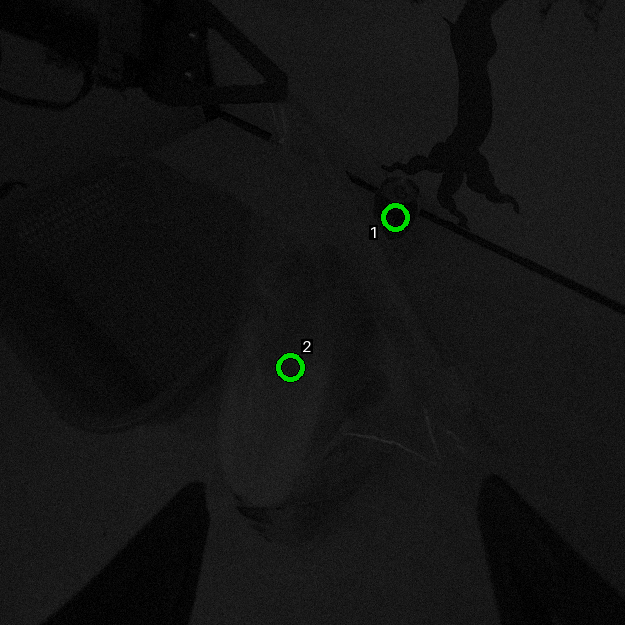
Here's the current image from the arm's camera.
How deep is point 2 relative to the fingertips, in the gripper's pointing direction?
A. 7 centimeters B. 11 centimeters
B.
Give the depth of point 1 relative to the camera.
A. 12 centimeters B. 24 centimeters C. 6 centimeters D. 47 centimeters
D.
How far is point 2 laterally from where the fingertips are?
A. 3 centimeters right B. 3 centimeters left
B.
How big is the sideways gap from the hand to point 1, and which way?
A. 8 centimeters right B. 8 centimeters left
A.
